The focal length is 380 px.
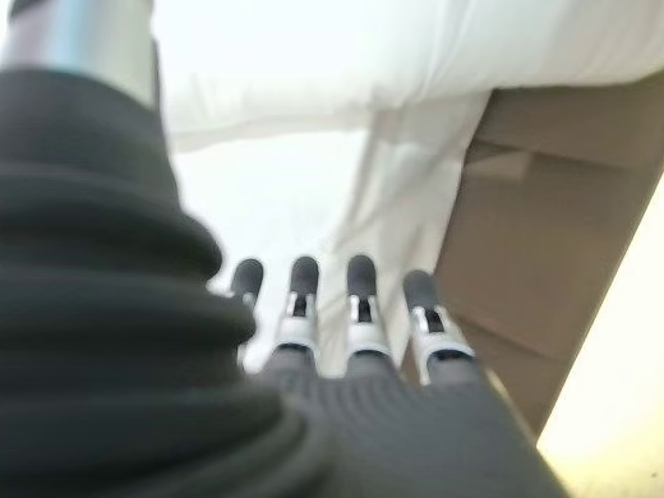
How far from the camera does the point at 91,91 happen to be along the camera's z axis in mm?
58

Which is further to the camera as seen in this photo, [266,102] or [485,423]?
[266,102]

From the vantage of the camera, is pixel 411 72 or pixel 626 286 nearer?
pixel 411 72

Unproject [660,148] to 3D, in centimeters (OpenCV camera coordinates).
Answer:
(31.0, -9.4, 38.5)

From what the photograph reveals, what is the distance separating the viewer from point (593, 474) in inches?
21.52

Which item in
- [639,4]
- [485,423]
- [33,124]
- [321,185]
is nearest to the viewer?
[33,124]

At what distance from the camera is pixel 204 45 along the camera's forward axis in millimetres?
383

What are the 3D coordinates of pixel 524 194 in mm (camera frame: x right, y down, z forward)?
(211, -60, 443)

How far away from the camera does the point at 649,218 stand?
408mm

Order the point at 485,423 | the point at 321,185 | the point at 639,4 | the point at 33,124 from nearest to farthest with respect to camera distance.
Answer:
the point at 33,124, the point at 485,423, the point at 639,4, the point at 321,185

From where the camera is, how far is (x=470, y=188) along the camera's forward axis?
47.1 cm

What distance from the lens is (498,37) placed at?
0.287m

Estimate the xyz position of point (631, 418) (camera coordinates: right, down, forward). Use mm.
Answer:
(395, 224, 526)

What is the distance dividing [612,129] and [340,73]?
0.926 feet

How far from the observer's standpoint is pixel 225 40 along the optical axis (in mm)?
367

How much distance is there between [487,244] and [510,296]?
0.065m

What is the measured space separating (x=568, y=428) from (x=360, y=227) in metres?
0.443

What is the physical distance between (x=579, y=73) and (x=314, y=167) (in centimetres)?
23.7

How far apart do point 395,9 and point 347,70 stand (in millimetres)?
54

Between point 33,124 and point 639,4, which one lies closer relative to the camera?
point 33,124

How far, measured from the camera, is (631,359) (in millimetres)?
528

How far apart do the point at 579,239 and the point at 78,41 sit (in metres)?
0.467

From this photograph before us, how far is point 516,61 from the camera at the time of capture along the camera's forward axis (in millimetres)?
301
